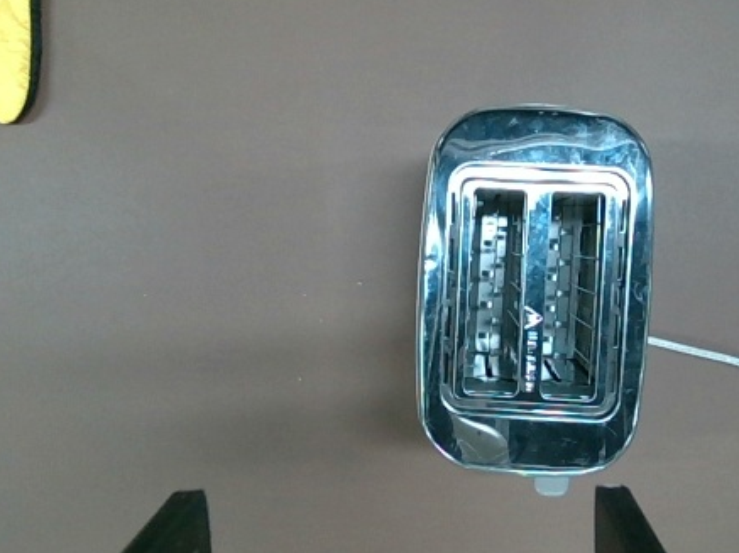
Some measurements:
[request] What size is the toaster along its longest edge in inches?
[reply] 9.7
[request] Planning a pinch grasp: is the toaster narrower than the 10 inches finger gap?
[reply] yes
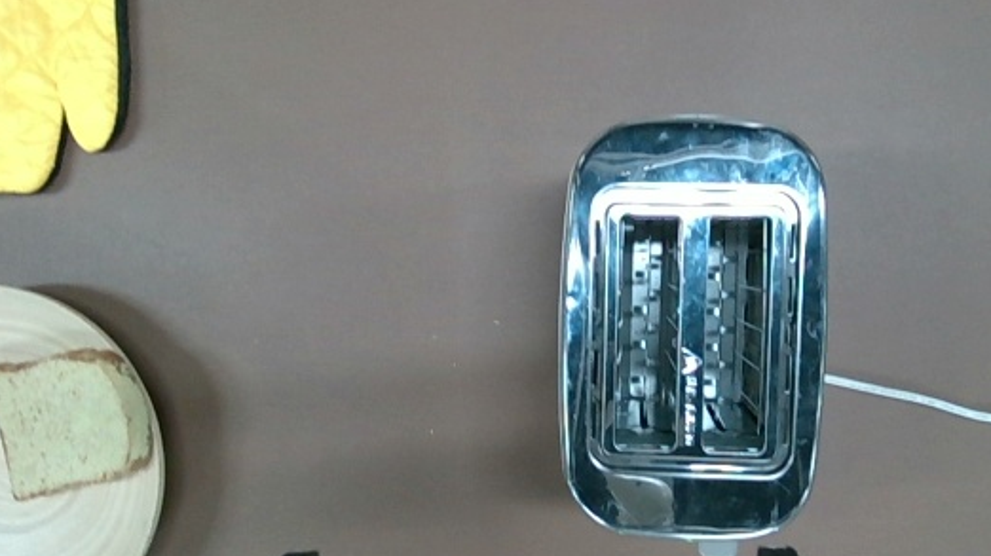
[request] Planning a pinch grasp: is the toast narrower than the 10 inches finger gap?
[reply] yes
